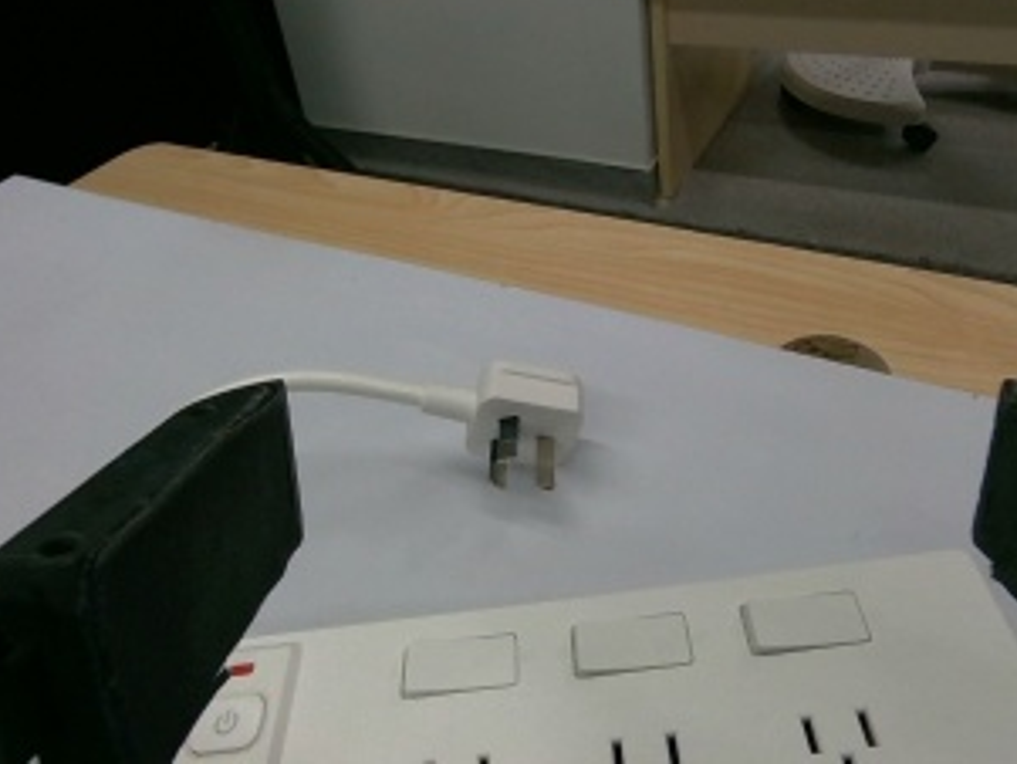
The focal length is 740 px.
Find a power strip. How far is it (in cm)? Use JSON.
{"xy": [853, 664], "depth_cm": 17.6}
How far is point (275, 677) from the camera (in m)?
0.19
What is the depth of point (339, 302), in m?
0.35
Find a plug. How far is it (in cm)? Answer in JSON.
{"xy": [525, 424], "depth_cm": 24.4}
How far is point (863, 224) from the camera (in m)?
1.45
